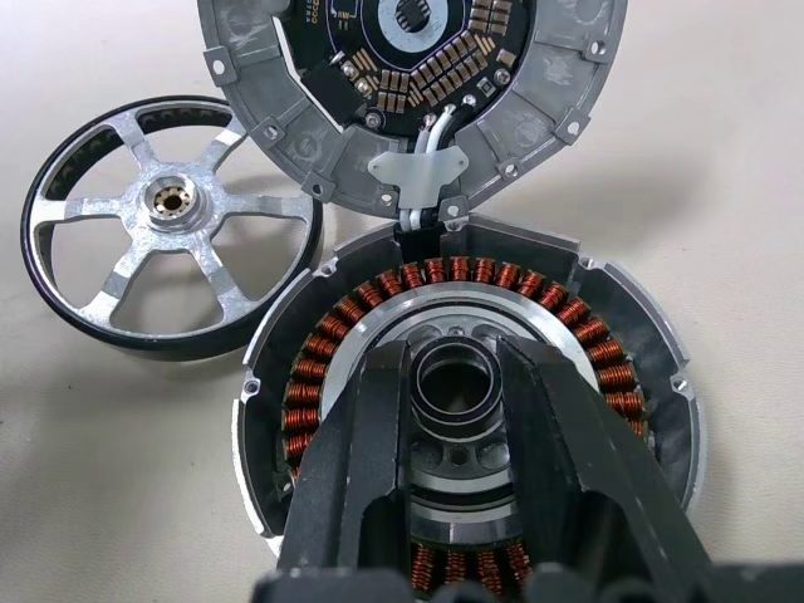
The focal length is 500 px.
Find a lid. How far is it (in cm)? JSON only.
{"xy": [336, 84], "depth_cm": 11.6}
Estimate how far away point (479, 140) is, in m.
0.119
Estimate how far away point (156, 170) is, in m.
0.144
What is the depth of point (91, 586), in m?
0.118
